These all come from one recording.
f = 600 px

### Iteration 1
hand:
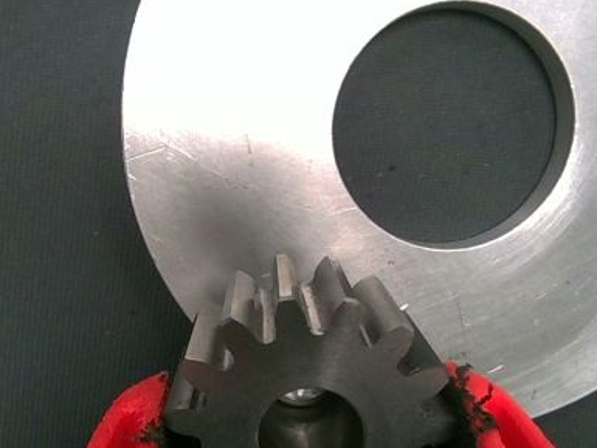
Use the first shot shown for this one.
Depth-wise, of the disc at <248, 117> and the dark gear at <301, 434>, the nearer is the dark gear.

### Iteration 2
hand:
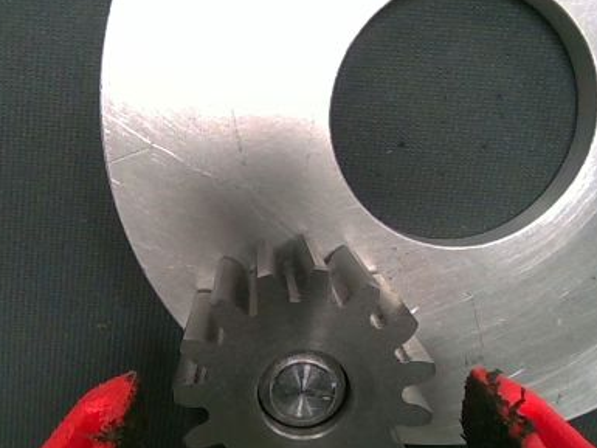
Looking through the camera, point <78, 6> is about 0.11 m away.
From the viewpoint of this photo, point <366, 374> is 0.09 m away.

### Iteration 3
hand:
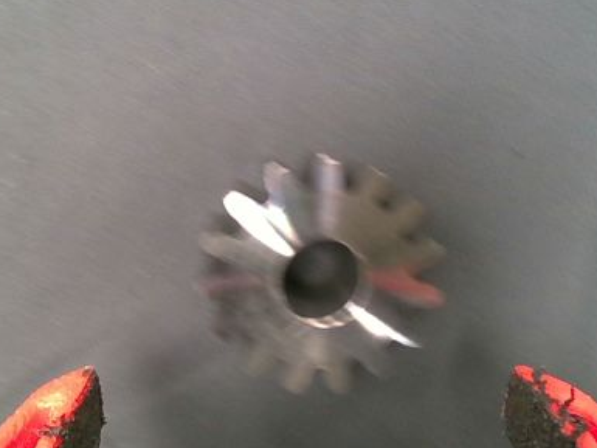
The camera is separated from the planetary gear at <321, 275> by 0.11 m.
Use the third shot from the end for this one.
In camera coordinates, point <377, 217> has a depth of 0.13 m.
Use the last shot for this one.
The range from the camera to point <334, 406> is 0.13 m.
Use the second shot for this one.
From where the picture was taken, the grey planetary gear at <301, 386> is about 0.09 m away.
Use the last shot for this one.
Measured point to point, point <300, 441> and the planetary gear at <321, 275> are 0.05 m apart.
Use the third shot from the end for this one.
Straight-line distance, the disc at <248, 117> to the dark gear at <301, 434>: 0.06 m.
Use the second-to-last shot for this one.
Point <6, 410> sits 0.13 m from the camera.
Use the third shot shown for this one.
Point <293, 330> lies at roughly 0.10 m from the camera.
